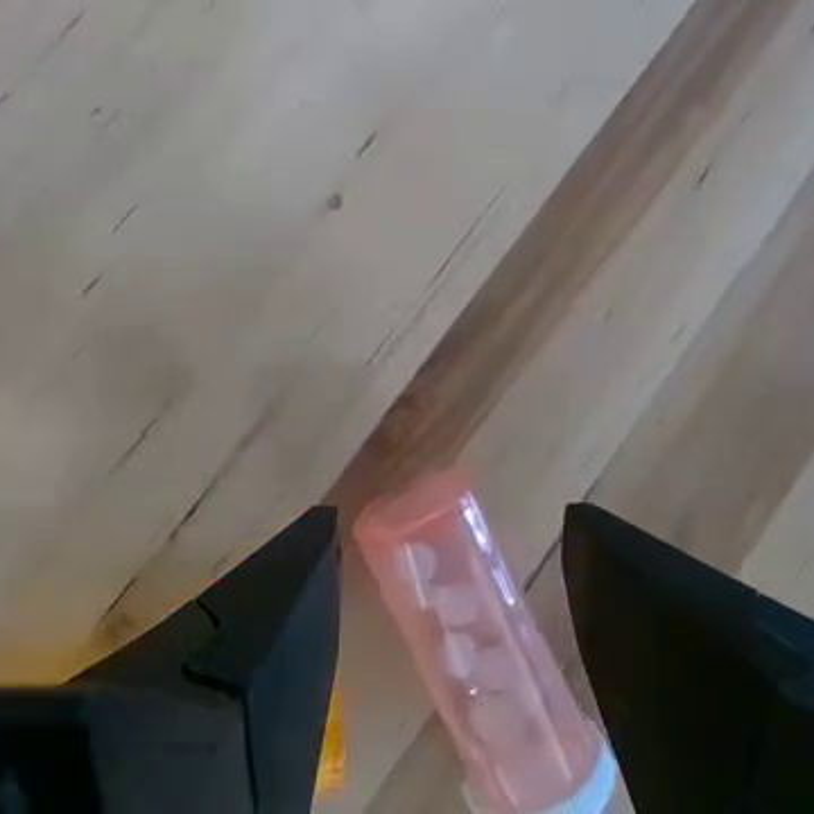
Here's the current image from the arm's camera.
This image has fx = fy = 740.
Input: In the wrist camera image, what side-to-side and up-down translation aligns the tool tip with the pink bottle in inches? A rough figure will do. Answer in a sentence.
Output: The gripper is lined up with the pink bottle once it moves 0 inches right and 1 inch down.
